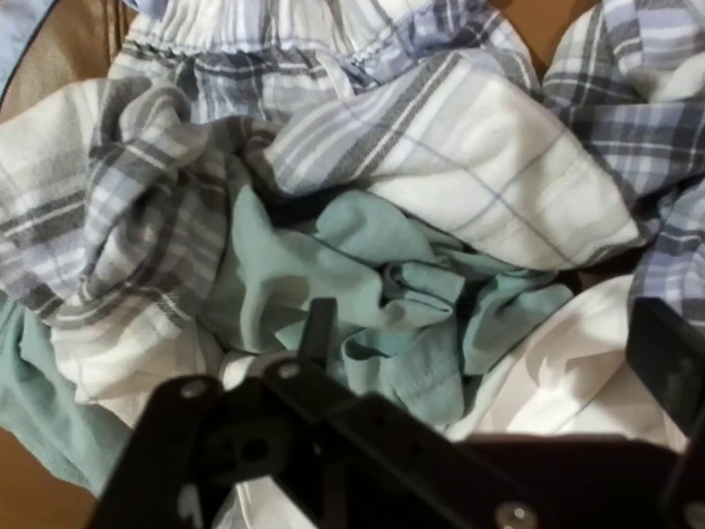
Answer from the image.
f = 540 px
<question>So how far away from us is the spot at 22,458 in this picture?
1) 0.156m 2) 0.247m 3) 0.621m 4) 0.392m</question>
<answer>4</answer>
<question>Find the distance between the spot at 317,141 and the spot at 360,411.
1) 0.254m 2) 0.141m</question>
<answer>2</answer>
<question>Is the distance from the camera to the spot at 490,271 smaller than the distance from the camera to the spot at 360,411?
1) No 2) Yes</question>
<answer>1</answer>
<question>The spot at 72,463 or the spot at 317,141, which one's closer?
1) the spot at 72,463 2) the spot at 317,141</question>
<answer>2</answer>
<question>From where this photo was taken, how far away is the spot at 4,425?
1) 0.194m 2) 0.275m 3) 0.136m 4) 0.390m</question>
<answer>2</answer>
